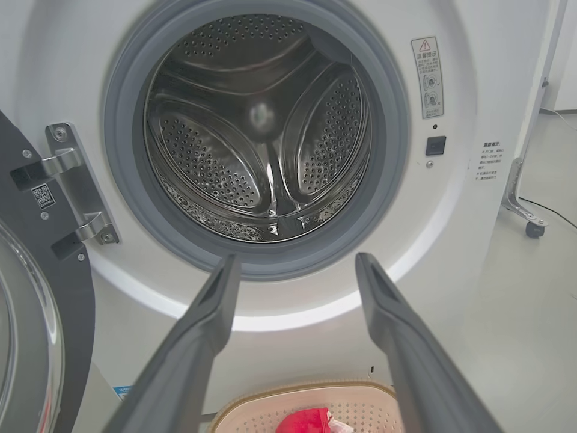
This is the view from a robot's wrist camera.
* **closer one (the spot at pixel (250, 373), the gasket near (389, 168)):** The gasket near (389, 168).
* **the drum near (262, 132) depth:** 606 millimetres.
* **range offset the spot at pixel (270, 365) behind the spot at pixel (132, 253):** 89 millimetres.
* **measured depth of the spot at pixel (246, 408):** 397 millimetres.
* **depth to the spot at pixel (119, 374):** 415 millimetres.
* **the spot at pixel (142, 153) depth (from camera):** 320 millimetres.
